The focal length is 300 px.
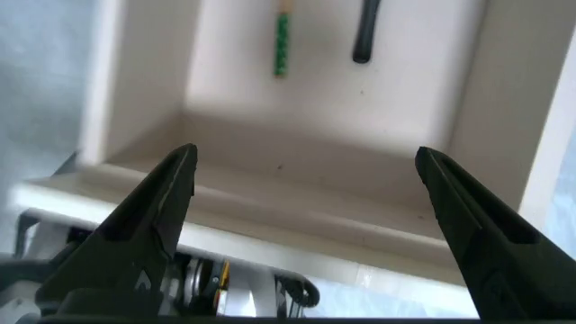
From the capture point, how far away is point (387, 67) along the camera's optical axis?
0.341 metres

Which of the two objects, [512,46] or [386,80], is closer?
[512,46]

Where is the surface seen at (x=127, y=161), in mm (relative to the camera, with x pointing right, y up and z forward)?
(-154, 0, 283)

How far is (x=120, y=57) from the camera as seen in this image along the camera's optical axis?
0.259m

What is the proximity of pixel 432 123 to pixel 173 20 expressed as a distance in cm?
31.4

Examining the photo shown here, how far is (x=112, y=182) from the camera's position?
0.240 meters

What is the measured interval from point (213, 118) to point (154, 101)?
0.078 m

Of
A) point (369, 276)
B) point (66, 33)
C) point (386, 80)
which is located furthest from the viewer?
point (66, 33)

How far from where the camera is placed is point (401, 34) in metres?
0.333

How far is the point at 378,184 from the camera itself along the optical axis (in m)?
0.356

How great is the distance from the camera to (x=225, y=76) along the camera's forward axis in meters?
0.369

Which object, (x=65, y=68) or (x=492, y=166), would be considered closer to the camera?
(x=492, y=166)

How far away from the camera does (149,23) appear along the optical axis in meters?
0.284

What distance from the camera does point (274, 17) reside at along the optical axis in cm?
35.2

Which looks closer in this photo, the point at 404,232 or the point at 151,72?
the point at 404,232

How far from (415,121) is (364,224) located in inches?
7.08

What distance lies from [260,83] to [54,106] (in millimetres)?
759

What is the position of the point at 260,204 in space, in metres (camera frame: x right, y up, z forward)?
(-0.021, -0.035, 0.235)

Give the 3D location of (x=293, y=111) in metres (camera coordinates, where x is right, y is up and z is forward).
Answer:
(0.009, 0.062, 0.363)

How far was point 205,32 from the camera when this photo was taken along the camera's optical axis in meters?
0.365

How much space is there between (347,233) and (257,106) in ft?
0.687

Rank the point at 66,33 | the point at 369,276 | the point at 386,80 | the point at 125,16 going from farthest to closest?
the point at 66,33
the point at 386,80
the point at 125,16
the point at 369,276

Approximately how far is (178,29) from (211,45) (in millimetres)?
46
